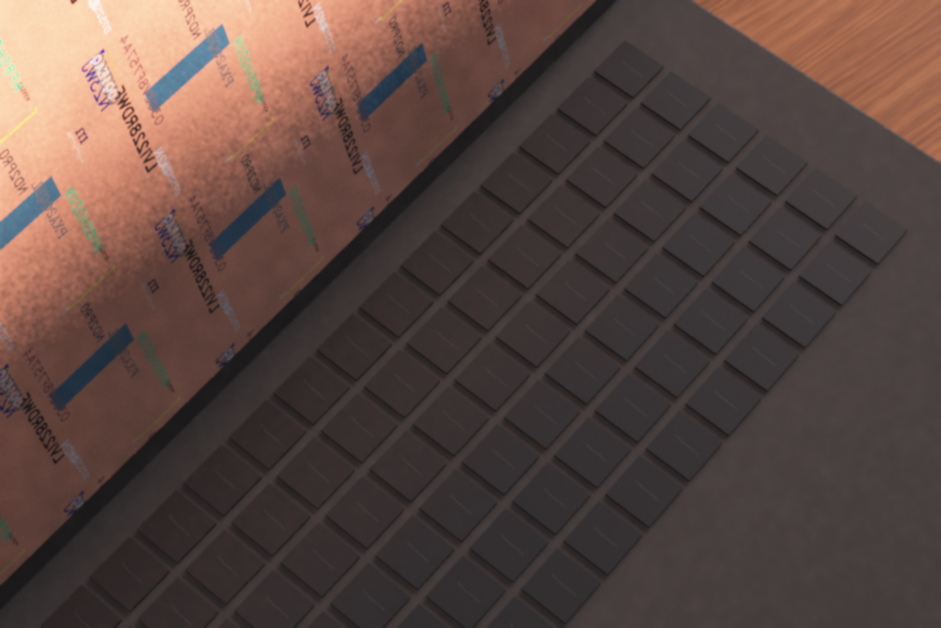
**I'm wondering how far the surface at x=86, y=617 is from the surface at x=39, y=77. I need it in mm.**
163mm

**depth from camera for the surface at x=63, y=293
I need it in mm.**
537mm

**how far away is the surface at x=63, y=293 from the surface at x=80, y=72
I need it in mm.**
64mm

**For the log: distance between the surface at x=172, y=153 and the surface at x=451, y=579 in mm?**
143mm

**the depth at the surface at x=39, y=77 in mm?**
496mm

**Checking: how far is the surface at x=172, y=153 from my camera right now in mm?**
545mm

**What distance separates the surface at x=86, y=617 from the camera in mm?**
576mm

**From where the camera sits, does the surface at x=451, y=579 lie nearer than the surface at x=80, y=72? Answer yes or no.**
no

